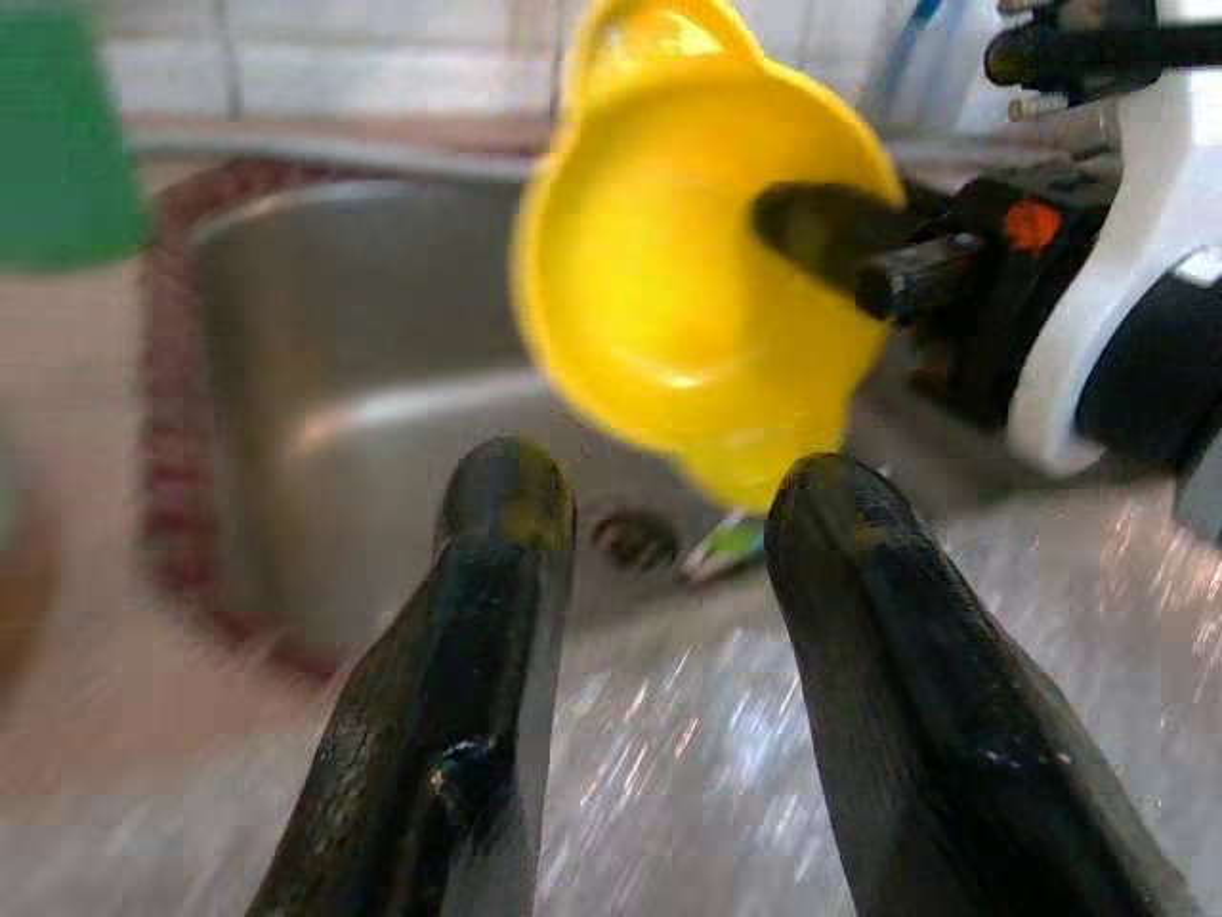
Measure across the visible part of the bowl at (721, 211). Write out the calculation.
True size ≈ 10.9 cm
Opposite edges: (645, 447), (771, 58)
Size in the image = √((771 − 645)² + (447 − 58)²) = 409 px
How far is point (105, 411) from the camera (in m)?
0.22
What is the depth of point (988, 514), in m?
0.18
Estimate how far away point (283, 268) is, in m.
0.38
